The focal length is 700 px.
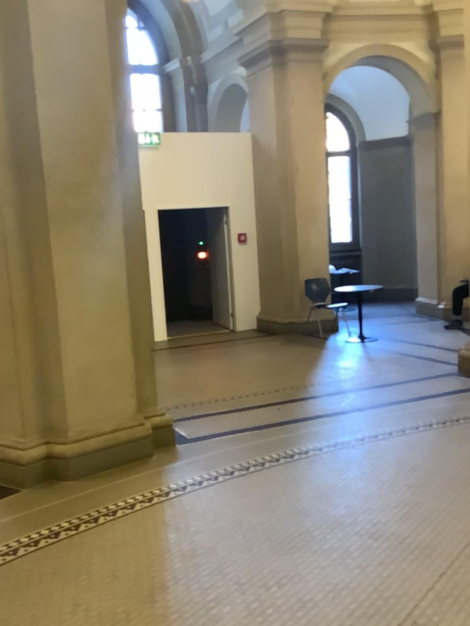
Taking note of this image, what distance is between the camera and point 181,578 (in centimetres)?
319

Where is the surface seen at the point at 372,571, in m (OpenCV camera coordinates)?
(0.61, 1.15, 3.15)

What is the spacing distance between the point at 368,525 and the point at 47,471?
85.7 inches

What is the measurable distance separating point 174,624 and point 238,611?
266mm

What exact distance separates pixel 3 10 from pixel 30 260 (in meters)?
1.59

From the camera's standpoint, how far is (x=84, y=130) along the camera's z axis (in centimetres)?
465

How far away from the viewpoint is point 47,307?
4658 millimetres

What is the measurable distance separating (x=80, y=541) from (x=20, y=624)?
791 millimetres

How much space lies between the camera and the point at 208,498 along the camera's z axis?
4148 mm

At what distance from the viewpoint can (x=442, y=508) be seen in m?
3.78

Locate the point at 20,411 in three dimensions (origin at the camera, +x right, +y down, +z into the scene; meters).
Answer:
(-1.42, 0.65, 4.65)

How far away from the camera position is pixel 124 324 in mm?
4958

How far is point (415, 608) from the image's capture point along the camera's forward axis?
9.27ft

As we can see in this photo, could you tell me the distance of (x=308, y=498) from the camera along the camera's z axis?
13.3ft

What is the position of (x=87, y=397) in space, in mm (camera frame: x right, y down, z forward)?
(-1006, 580, 4793)

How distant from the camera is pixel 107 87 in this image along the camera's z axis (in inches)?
184
